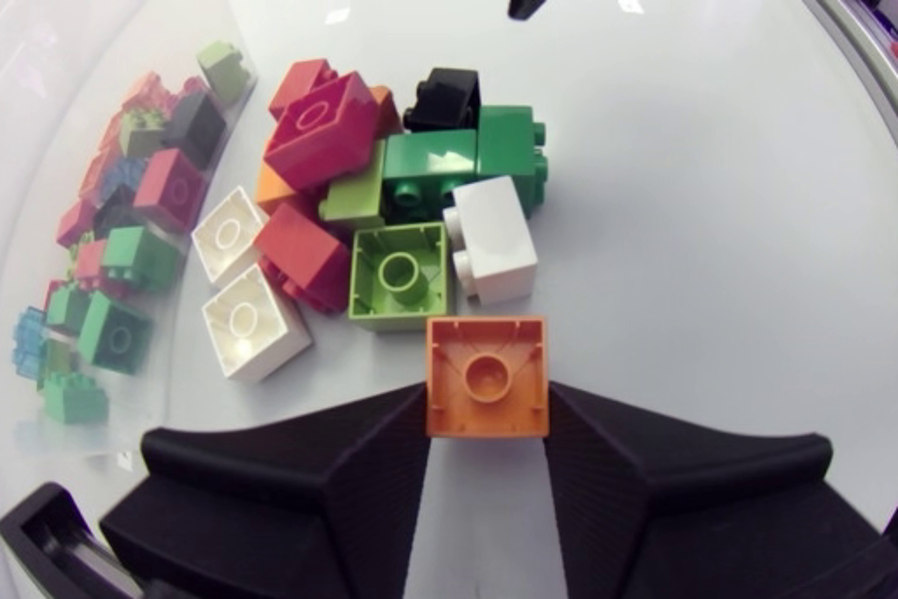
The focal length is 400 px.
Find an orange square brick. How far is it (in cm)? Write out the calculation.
Position in the image: (489, 379)
Opposite edges: (427, 377), (547, 377)
Apparent size = 547 - 427 = 120 px
Physical size ≈ 3.2 cm
Distance = focal length · physical size / apparent size = 400 · 3.2 / 120 = 10.7 cm
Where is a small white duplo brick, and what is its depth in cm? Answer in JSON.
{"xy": [485, 219], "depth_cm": 11.9}
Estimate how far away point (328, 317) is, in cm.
14.4
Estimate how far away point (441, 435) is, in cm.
9.6
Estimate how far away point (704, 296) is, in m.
0.14
